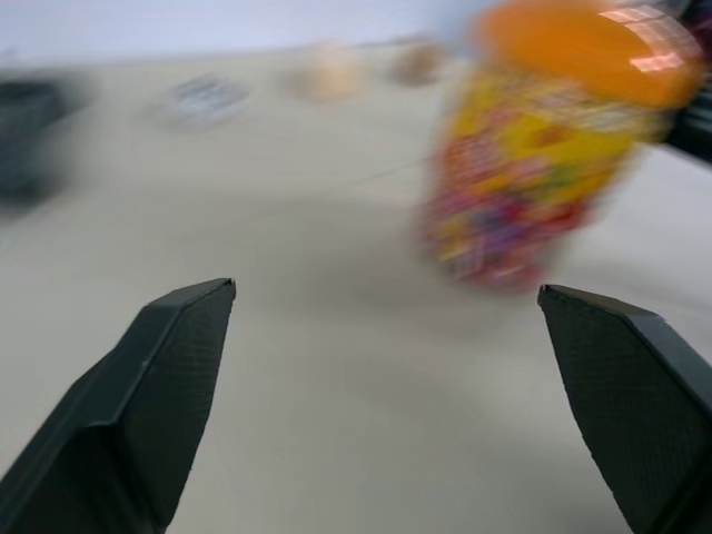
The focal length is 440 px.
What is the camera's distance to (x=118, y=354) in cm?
6.4

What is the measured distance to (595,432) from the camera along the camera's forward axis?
7.8 cm

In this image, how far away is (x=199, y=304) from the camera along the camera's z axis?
0.262ft

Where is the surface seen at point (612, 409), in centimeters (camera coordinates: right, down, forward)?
(4.4, 2.4, 7.4)

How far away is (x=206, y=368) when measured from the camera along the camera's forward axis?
8.4cm

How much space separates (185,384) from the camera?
2.87 inches

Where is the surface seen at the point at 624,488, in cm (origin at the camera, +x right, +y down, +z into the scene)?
(4.4, 3.6, 7.0)

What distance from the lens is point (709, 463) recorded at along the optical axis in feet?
0.183

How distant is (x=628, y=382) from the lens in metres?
0.071

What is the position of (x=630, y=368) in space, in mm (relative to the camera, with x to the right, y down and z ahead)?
(45, 16, 70)

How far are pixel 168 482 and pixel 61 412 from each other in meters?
0.021

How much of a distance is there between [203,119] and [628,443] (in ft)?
1.478

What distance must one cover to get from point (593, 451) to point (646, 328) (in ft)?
0.082

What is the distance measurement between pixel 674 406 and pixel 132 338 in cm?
8.0

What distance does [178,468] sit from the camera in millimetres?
72

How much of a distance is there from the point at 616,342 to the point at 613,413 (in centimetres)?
1.2

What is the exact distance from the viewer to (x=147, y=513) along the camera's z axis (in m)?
0.065
